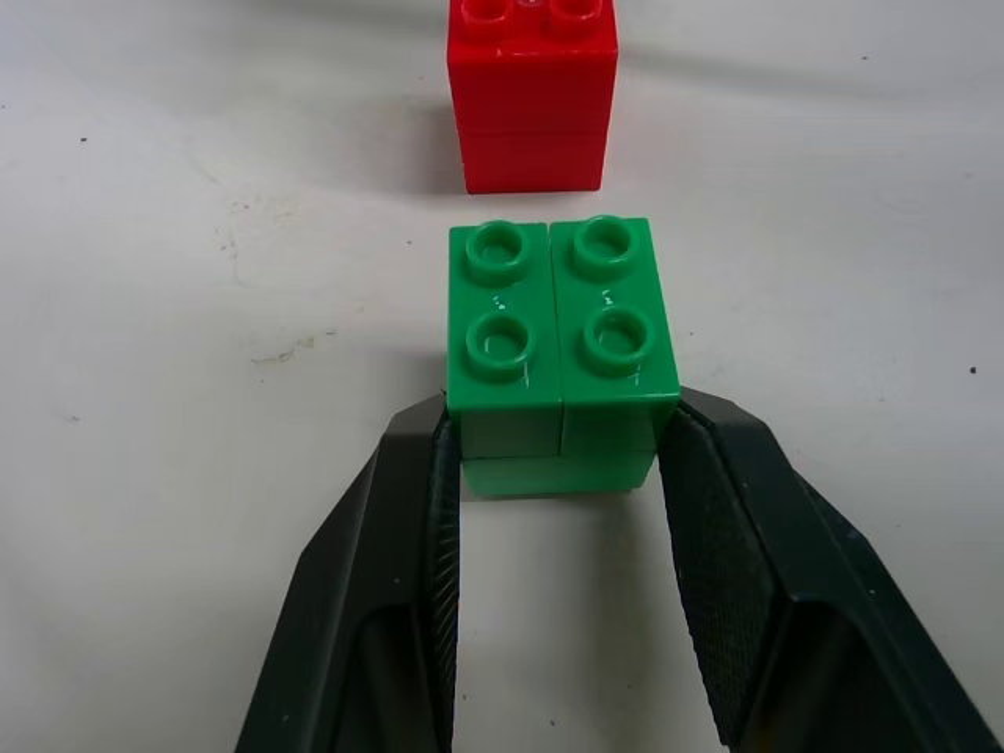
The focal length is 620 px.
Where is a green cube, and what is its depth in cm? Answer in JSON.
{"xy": [504, 375], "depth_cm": 8.6}
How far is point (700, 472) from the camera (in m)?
0.081
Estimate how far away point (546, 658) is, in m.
0.103
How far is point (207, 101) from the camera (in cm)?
16.9
